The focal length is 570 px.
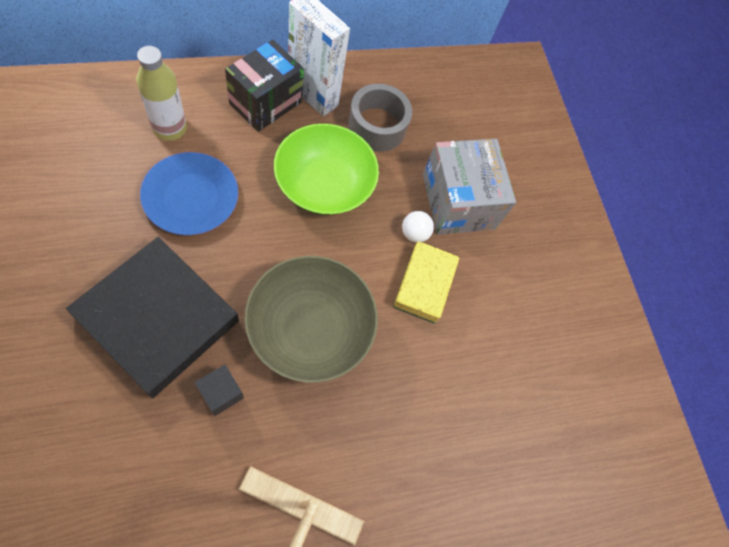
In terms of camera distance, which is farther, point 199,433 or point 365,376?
point 365,376

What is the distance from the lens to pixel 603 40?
7.370 ft

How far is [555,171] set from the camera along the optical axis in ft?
3.199

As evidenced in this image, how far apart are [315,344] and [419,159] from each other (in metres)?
0.363

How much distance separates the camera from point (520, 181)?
957mm

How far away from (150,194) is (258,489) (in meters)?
0.447

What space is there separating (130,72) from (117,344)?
1.543 feet

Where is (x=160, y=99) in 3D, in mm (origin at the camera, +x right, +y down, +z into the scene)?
(-289, -246, 803)

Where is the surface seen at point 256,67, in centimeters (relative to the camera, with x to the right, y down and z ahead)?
(-16.5, -31.3, 86.4)

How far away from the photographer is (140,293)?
2.481 ft

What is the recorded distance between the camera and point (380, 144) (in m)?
0.921

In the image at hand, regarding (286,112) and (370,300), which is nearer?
(370,300)

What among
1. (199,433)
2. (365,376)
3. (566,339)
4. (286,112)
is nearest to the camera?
(199,433)

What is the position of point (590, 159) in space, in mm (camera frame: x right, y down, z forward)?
(800, -406, 2011)

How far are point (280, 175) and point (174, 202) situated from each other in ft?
0.533

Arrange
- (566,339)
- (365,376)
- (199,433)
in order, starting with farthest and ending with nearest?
(566,339) > (365,376) > (199,433)

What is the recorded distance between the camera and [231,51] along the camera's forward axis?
1189 millimetres

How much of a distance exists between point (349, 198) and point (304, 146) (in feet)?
0.363

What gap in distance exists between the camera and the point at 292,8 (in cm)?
81.3

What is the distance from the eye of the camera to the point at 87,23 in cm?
105.7

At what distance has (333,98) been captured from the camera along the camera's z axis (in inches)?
36.53

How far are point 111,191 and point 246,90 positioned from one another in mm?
251
